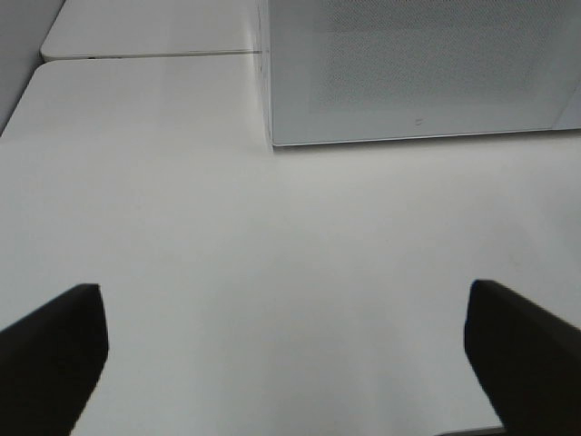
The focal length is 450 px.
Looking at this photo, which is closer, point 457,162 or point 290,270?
point 290,270

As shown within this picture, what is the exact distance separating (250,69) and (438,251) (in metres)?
0.371

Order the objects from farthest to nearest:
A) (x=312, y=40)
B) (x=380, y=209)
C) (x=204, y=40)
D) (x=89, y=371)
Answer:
(x=204, y=40), (x=380, y=209), (x=312, y=40), (x=89, y=371)

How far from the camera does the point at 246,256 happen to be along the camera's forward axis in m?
0.423

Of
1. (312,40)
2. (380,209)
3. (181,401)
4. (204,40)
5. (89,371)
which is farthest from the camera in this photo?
(204,40)

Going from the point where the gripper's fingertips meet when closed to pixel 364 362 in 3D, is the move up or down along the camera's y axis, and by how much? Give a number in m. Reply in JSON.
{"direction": "down", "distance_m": 0.098}

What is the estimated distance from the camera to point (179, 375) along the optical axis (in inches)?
13.77

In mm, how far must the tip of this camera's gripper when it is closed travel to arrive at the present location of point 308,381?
249

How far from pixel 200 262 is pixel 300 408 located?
0.517ft

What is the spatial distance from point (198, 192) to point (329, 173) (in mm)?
144

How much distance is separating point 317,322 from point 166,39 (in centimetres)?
51.7

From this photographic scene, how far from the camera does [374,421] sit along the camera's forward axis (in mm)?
325

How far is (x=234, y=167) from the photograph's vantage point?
50.4 cm

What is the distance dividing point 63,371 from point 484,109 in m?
0.477

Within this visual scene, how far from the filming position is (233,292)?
398 mm

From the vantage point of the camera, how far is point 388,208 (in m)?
0.458

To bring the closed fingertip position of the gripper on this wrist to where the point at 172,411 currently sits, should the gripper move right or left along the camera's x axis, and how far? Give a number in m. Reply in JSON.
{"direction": "left", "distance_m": 0.085}

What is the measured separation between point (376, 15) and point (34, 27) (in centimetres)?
54.0

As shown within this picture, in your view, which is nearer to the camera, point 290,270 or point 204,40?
point 290,270

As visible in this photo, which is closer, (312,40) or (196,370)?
(196,370)

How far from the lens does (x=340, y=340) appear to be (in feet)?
1.201

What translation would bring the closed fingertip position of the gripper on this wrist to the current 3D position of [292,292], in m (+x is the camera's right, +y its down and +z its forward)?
(0.004, 0.051, 0.276)

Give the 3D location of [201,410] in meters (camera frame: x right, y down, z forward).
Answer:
(-0.065, 0.156, 0.333)

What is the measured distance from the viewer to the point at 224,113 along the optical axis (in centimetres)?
57.1

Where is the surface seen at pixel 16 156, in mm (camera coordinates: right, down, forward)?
(-314, -48, 522)

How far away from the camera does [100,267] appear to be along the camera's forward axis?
1.371 feet

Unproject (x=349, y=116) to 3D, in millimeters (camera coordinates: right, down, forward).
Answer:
(65, -86, 474)
